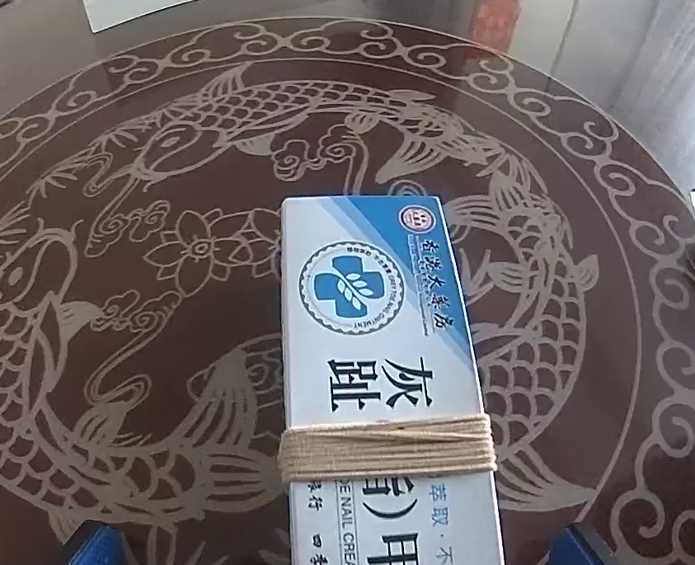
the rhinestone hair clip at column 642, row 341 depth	No rhinestone hair clip visible
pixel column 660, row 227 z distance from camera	0.18 meters
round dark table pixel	column 16, row 157
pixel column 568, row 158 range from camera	0.19 meters
